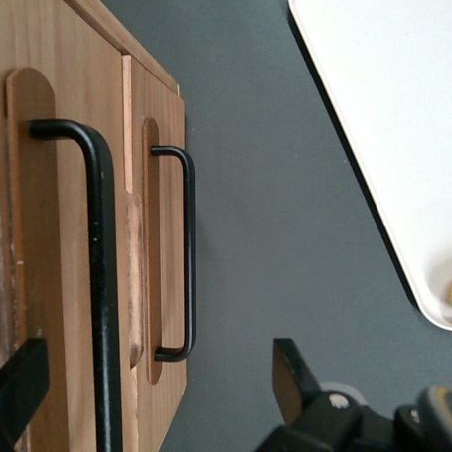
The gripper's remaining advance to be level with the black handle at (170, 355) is 13.9 cm.
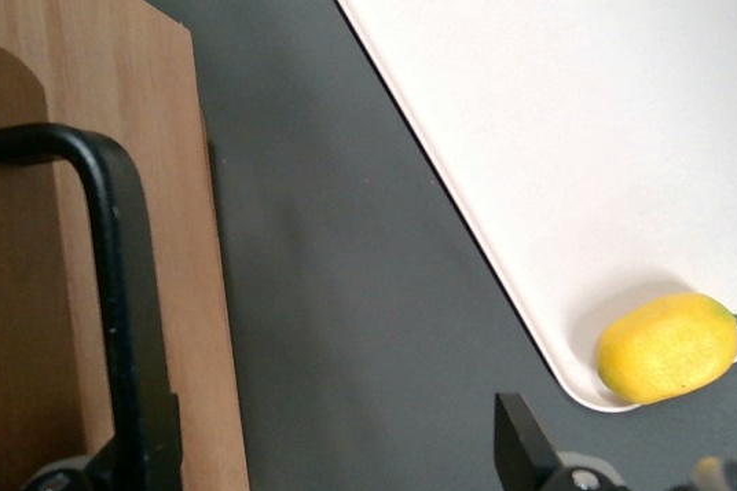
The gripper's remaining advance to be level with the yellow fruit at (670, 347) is 14.1 cm.
